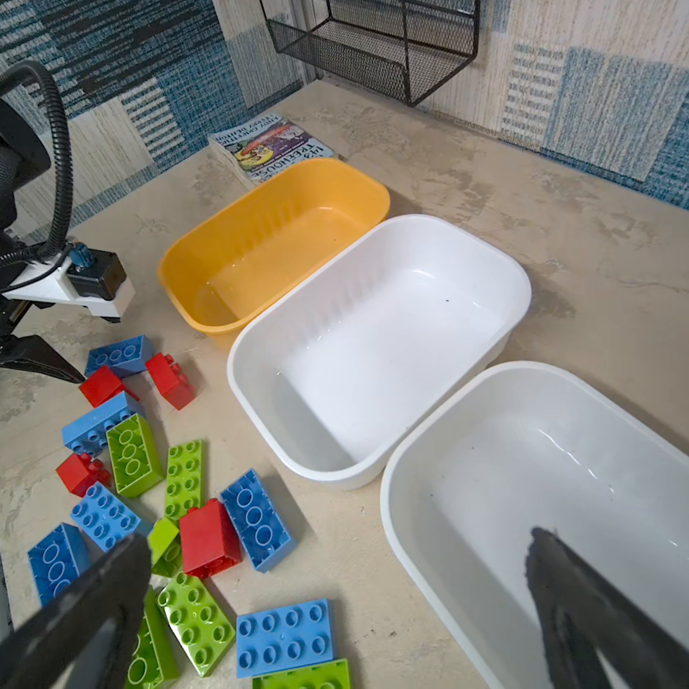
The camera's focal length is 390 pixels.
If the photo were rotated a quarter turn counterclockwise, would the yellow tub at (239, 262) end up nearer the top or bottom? bottom
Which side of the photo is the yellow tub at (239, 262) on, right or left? left
